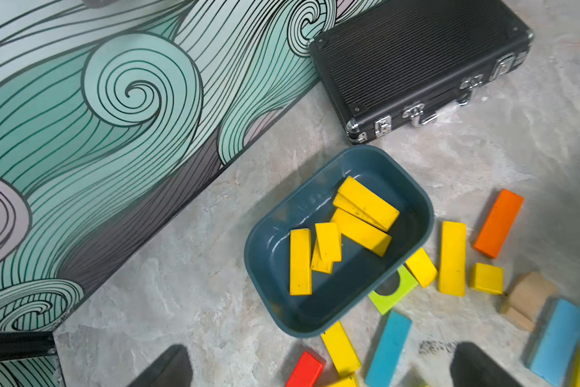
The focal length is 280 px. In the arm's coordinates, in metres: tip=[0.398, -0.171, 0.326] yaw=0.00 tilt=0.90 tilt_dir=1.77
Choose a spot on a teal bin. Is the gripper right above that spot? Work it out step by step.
Teal bin: pixel (267, 249)
Spot straight below the gripper: (379, 327)
Gap right in the picture ≈ -0.158 m
Gap up in the picture ≈ 0.100 m
Picture right, in the arm's axes = (cos(yaw), sin(yaw)) = (cos(0.00), sin(0.00)) = (1.000, 0.000)
Picture up, in the arm's axes = (-sin(yaw), cos(yaw)) = (0.000, 1.000)
Move = gap right × picture right + gap up × picture up = -0.158 × (1.000, 0.000) + 0.100 × (0.000, 1.000) = (-0.158, 0.100) m
New position = tip + move = (0.398, -0.171) + (-0.158, 0.100) = (0.240, -0.071) m
Length of the move = √((-0.158)² + 0.100²) = 0.187 m
Lined up (within 0.02 m)? 0.187 ≥ 0.02, so no
